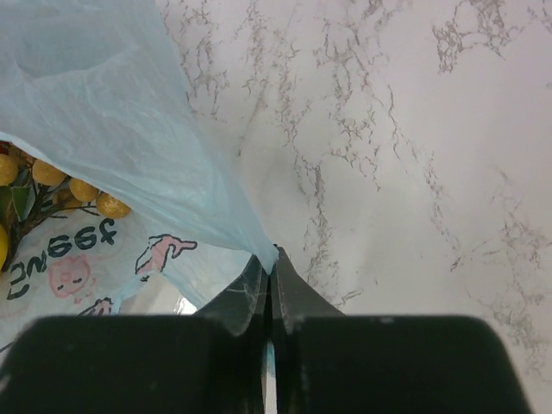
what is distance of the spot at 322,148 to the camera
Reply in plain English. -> Along the camera's viewing axis, the spot at 322,148 is 30.0 cm out.
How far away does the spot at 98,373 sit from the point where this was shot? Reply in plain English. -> In this image, the depth of the spot at 98,373 is roughly 3.1 cm.
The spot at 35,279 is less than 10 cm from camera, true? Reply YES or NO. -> NO.
